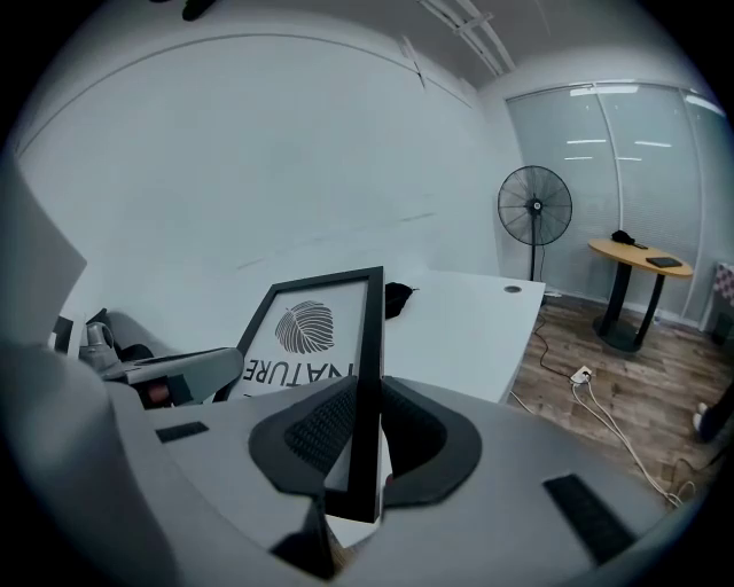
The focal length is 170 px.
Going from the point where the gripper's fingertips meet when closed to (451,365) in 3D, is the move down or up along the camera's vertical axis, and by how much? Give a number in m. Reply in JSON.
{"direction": "down", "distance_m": 0.114}

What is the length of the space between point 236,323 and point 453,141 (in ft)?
5.56

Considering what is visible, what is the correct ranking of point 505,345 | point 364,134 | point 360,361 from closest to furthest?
point 360,361
point 505,345
point 364,134

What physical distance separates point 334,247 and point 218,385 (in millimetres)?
609

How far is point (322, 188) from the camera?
587 millimetres

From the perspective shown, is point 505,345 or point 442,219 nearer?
point 505,345

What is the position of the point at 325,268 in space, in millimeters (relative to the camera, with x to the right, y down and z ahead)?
(-163, -85, 652)

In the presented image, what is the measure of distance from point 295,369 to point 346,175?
72.7cm

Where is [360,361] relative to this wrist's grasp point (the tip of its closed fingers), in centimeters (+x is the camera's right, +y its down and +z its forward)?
(0.2, -0.2, 1.3)

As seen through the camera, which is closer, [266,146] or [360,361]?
[360,361]

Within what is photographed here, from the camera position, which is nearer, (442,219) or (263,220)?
(263,220)

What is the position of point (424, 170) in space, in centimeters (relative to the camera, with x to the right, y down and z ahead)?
(32.9, -69.3, 85.4)

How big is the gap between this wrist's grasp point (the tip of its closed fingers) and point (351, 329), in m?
0.04

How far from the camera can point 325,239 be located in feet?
2.07

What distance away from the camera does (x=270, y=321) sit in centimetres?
15.5

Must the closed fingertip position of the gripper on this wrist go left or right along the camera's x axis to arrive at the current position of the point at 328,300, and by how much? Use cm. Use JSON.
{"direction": "left", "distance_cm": 2.9}

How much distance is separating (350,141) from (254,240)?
561mm

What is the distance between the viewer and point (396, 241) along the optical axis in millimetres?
822

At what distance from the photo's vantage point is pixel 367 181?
2.230 ft

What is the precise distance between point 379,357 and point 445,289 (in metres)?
0.68

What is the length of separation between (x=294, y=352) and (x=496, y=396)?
1.148 feet

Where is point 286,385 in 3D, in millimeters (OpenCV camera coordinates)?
(-65, 76, 121)

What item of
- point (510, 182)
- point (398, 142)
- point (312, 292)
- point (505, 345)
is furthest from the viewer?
point (510, 182)

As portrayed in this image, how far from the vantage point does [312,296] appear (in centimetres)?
16.4

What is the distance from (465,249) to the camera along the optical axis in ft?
3.99

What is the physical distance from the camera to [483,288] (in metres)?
0.63

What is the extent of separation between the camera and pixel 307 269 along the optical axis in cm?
61.6
